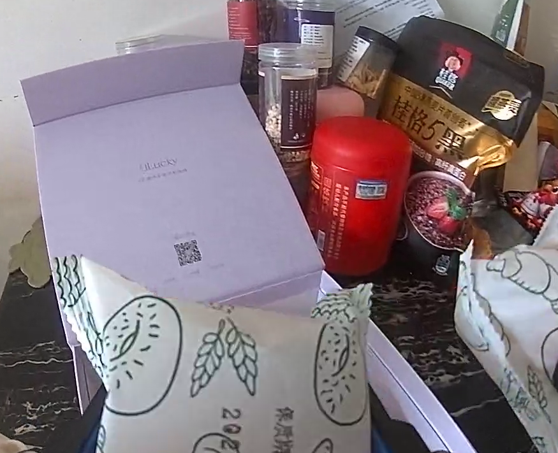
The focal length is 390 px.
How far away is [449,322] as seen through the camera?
1.234 feet

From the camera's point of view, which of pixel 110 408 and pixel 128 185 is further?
pixel 128 185

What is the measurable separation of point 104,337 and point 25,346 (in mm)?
337

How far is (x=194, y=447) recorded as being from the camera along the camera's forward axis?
0.226 feet

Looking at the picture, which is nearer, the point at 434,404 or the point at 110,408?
the point at 110,408

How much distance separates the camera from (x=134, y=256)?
0.986 feet

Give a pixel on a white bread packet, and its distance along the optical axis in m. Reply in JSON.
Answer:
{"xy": [231, 411], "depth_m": 0.073}

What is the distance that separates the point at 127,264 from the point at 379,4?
0.45 metres

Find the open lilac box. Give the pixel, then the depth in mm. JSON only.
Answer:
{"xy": [180, 201], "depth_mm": 333}

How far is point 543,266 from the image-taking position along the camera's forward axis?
0.10 meters

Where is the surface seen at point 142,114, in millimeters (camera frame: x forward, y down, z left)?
(367, -116, 134)

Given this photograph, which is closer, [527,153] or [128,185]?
[128,185]

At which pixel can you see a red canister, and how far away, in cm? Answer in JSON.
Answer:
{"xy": [358, 194], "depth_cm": 36.6}

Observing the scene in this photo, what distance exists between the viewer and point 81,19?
0.40 m

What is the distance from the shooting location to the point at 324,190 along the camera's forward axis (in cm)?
38.6

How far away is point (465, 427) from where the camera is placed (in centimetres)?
27.4

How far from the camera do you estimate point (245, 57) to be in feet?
1.41

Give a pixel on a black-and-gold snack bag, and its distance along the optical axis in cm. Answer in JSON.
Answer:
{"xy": [460, 124], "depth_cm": 36.1}

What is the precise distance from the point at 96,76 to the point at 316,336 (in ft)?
1.14

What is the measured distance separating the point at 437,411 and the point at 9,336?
0.41 metres

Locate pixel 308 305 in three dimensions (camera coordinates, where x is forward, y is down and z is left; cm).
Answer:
(36.0, 7.3, -2.8)
